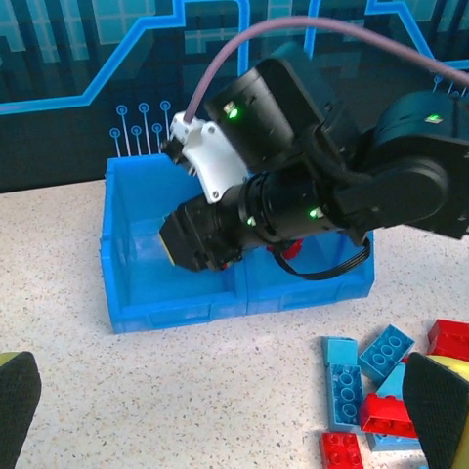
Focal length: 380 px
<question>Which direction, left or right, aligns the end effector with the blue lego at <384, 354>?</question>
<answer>right</answer>
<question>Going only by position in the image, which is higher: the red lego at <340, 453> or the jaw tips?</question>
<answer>the jaw tips</answer>
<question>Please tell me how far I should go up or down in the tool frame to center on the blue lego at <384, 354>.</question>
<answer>22.8 cm down</answer>
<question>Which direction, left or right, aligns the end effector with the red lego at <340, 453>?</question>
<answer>right</answer>
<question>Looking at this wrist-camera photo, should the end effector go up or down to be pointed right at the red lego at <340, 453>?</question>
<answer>down</answer>
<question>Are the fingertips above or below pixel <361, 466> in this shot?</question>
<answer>above</answer>
